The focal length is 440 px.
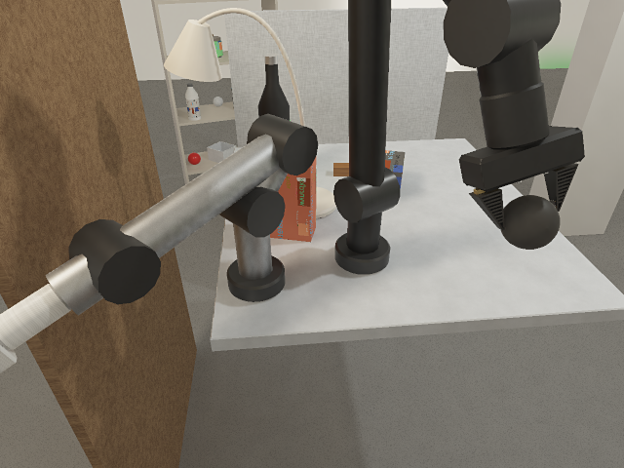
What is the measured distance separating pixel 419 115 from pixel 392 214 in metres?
0.749

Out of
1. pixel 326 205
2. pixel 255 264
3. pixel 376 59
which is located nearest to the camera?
pixel 376 59

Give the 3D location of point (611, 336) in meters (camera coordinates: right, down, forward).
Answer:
(1.265, 0.434, 1.855)

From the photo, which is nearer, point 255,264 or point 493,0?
point 493,0

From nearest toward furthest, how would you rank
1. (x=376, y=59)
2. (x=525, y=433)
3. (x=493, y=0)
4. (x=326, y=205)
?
1. (x=493, y=0)
2. (x=376, y=59)
3. (x=326, y=205)
4. (x=525, y=433)

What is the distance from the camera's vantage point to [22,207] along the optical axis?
621 mm

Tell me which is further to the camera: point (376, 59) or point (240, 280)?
point (240, 280)

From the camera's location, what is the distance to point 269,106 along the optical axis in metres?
1.032

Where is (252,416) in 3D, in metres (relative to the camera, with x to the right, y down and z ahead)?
(-0.212, 0.645, 1.551)

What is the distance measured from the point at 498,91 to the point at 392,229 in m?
0.503

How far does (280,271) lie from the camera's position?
775 mm

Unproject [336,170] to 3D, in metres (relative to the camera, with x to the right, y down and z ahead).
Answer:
(0.065, -0.167, 1.150)

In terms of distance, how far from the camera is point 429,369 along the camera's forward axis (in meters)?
1.720

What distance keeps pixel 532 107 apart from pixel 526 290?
0.426 metres

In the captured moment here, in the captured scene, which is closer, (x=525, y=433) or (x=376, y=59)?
(x=376, y=59)

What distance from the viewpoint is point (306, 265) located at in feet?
2.773

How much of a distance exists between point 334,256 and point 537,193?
81.47 inches

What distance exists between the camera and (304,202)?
2.819 feet

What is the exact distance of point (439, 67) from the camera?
151.4cm

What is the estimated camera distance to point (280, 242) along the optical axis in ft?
2.987

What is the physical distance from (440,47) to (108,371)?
1369mm

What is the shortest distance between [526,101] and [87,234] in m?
0.523

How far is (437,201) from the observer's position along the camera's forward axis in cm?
104.9
